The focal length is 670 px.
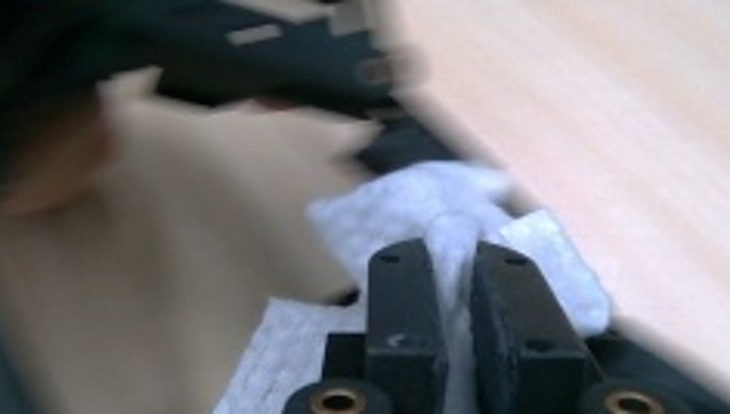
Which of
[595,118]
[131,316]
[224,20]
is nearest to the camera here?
[224,20]

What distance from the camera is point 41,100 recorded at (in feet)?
0.340

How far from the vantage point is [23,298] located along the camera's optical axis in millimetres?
169

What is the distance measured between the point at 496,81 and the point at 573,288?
125 mm

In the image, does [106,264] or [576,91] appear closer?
[106,264]

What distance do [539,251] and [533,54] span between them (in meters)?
0.131

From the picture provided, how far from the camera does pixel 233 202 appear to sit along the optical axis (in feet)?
0.602

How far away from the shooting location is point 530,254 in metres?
0.095

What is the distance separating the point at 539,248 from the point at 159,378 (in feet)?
0.319

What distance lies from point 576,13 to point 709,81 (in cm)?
4.9

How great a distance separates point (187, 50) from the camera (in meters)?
0.104

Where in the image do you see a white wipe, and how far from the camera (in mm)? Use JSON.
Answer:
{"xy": [437, 205], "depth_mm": 96}

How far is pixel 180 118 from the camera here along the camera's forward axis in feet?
0.678

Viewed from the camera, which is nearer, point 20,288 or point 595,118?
point 20,288

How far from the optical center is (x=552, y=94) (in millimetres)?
199

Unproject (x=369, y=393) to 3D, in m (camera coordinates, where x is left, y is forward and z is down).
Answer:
(0.000, 0.066, 0.019)

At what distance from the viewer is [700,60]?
20.3cm

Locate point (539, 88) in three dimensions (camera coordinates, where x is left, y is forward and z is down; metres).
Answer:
(-0.052, 0.202, -0.035)
